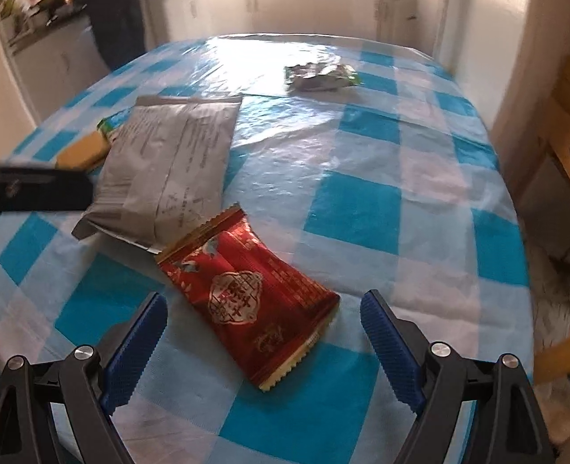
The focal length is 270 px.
Ranking the point at 138,18 and the point at 404,399 by depth, the farther comes out as the point at 138,18.
The image puts the point at 401,360 at a depth of 7.5 centimetres.
The point at 73,214 is at a depth of 15.8 centimetres.
Relative to the camera, the point at 410,59 sits at a depth of 35.5 centimetres.
